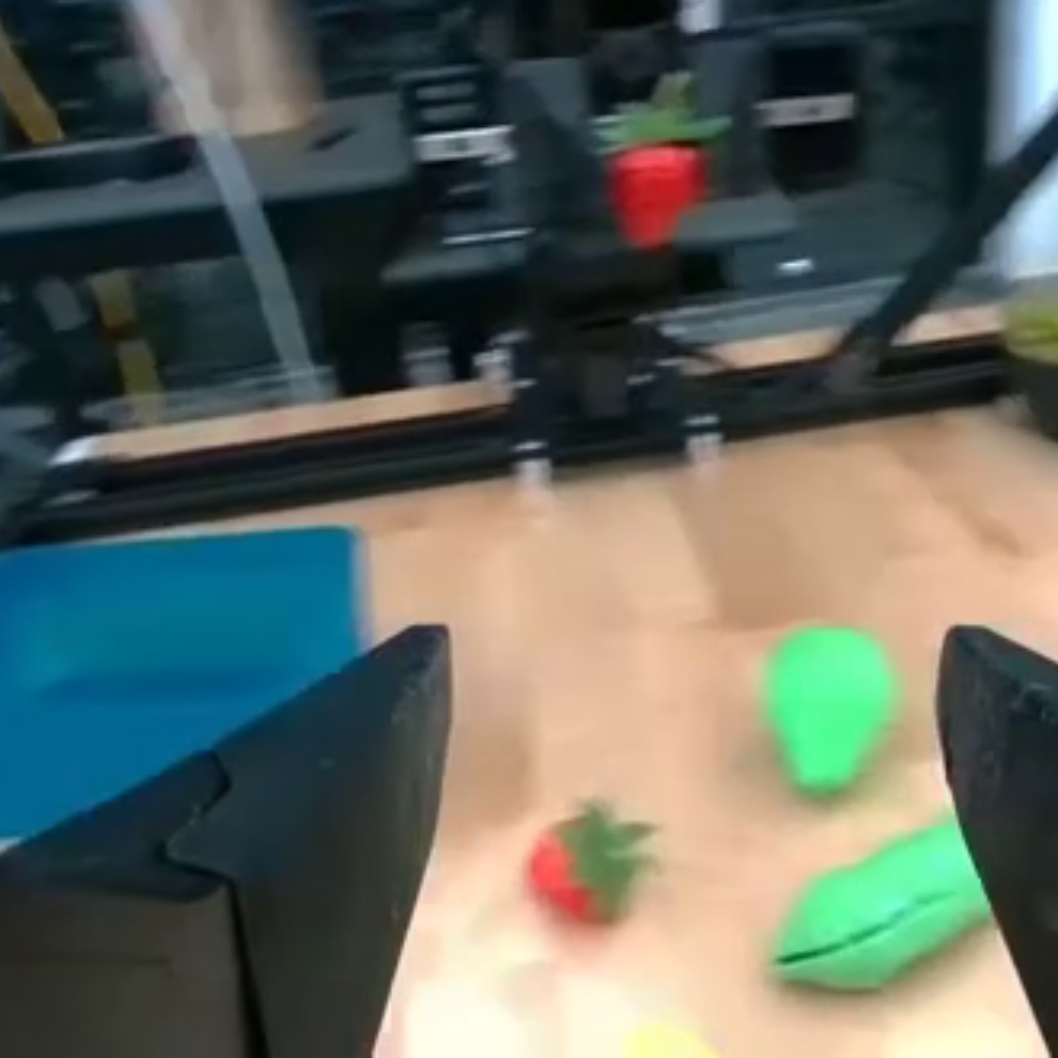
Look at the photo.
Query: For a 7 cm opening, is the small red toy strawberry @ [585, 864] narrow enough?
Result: Yes.
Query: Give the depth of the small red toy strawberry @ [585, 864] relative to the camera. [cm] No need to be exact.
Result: 33
